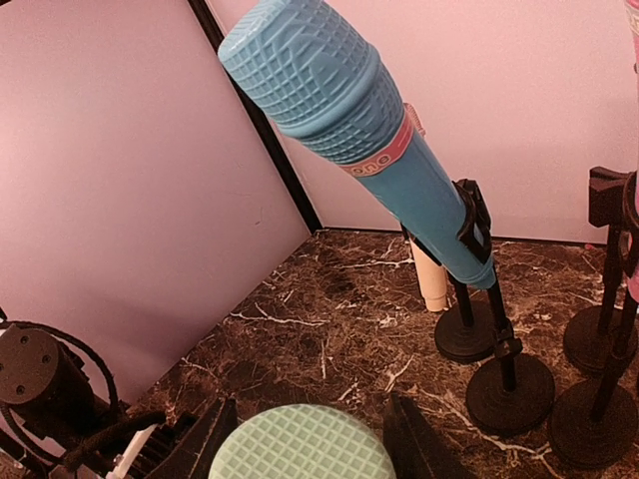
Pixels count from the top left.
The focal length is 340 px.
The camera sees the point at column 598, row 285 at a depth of 38.8 cm.
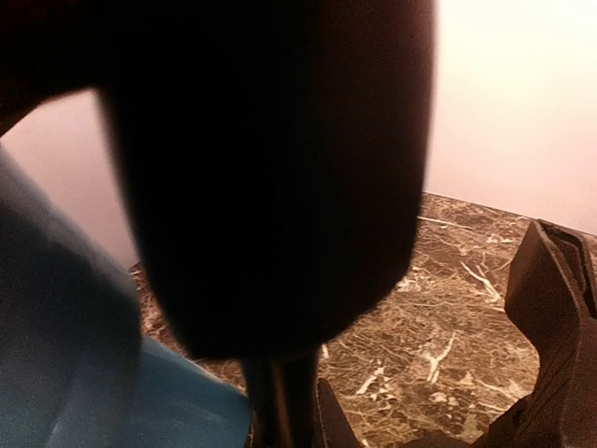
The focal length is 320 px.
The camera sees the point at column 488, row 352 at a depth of 27.7 cm.
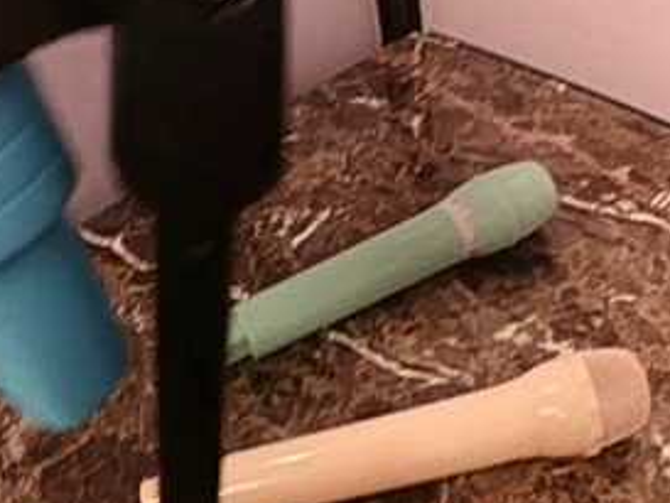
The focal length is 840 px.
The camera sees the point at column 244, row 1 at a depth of 8.7 cm.
